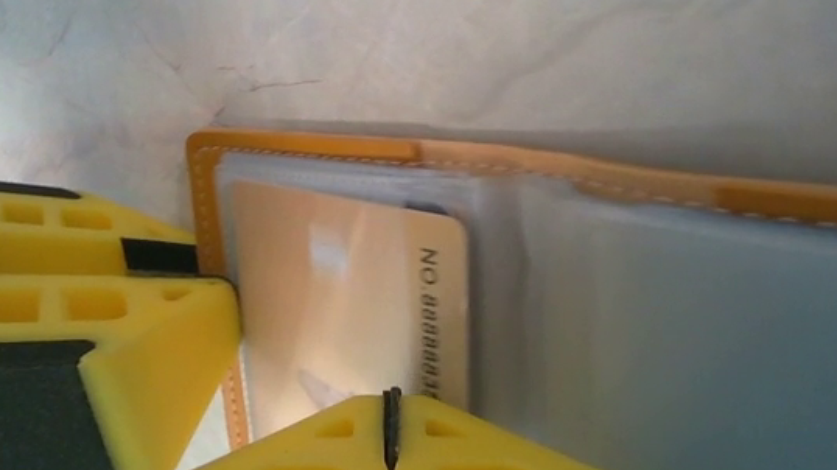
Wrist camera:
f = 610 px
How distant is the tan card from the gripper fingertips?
~24 millimeters

